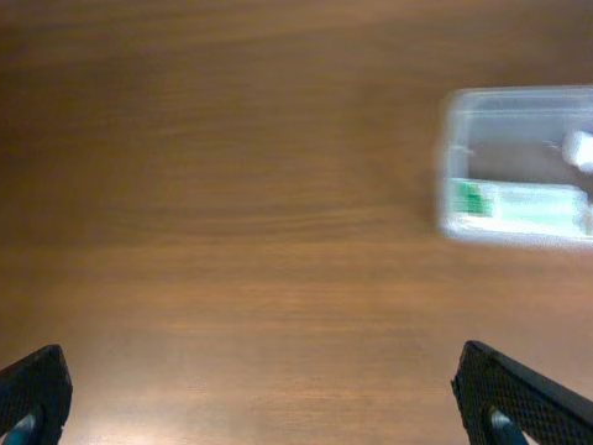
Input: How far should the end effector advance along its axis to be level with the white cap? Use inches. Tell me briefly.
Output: 12.3 in from the fingertips.
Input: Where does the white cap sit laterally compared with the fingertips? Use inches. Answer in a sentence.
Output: That's 12.5 in to the right.
